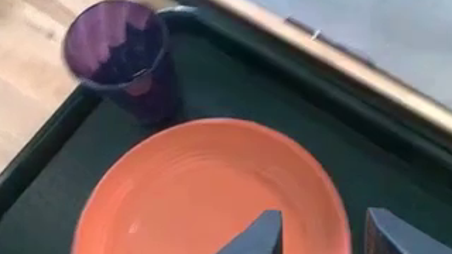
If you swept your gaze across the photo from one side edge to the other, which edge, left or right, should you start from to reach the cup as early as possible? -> left
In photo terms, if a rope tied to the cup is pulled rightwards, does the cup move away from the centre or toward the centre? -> toward the centre
